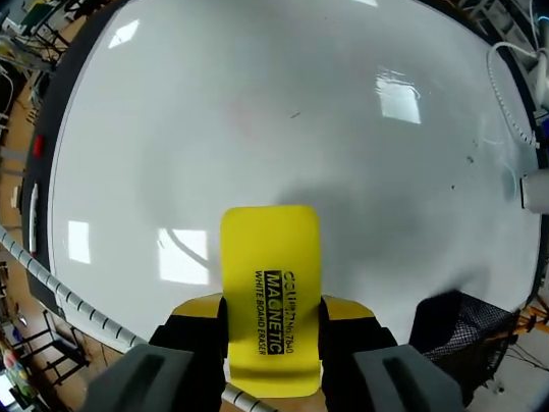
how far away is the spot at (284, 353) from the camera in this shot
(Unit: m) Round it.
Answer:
0.09 metres
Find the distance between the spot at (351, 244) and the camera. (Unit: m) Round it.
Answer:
0.17 metres
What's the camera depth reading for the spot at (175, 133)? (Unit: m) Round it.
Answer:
0.18 metres
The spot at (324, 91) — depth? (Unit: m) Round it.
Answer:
0.18 metres
